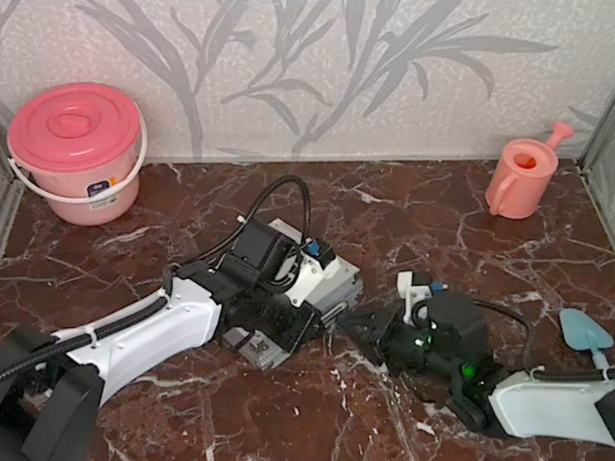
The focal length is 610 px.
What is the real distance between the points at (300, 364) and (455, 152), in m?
0.588
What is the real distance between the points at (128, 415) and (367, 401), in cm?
35.7
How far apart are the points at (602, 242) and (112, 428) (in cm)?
90.5
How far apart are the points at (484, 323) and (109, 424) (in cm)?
55.4
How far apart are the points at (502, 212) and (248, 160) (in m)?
0.499
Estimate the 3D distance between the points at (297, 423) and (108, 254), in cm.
45.2
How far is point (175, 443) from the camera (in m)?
0.877
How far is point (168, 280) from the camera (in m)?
0.620
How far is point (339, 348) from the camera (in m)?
0.973
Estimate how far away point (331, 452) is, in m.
0.870
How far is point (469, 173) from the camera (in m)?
1.219
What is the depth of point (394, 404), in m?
0.915
